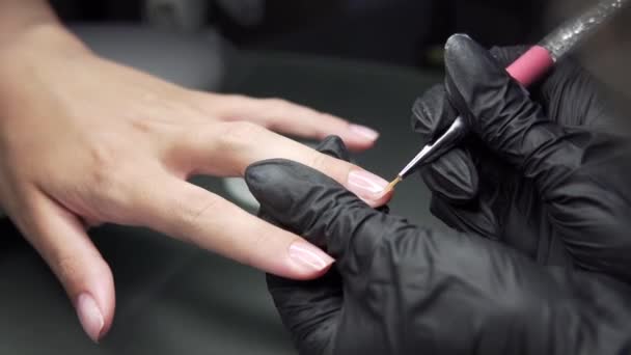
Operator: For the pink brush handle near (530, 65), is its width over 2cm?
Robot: no
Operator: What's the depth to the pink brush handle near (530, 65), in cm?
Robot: around 30.7cm
